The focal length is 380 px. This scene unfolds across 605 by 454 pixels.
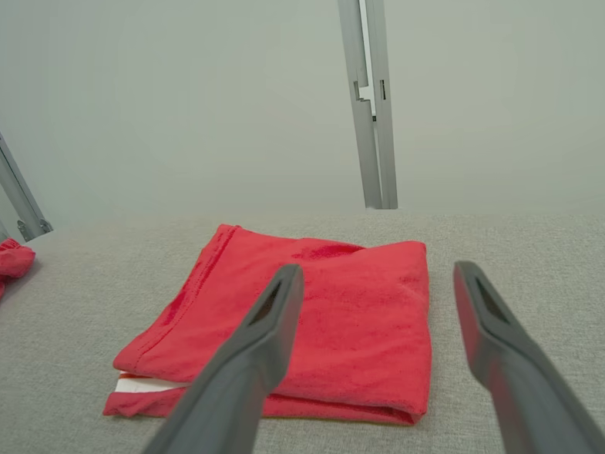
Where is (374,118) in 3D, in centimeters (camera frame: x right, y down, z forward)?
(14.6, -21.7, 75.7)

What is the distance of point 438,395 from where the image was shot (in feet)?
0.740

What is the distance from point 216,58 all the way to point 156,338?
69.0 centimetres

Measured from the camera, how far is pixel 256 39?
0.780 m

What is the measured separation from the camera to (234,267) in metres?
0.337

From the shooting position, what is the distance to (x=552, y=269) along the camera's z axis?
1.009 feet

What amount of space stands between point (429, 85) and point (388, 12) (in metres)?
0.143

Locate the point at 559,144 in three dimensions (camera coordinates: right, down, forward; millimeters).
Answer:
(472, -154, 639)

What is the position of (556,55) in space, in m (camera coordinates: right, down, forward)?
(0.423, -0.291, 0.585)

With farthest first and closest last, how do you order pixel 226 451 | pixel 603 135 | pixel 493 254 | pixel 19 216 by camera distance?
pixel 19 216 > pixel 603 135 > pixel 493 254 > pixel 226 451

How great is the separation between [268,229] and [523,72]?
1.692 feet

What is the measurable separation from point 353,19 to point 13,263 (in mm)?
634

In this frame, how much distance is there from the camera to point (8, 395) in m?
0.325

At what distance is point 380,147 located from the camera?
0.772 m

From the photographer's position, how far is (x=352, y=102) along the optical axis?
762 millimetres

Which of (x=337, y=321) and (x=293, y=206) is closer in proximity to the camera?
(x=337, y=321)

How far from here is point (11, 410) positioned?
31.0cm

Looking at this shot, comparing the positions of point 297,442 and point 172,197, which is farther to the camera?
point 172,197

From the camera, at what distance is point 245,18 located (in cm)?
76.9

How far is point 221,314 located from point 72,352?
0.495ft

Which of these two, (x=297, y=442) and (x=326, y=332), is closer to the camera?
(x=297, y=442)

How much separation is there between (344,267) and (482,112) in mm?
539

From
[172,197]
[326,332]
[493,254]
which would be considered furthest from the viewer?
[172,197]
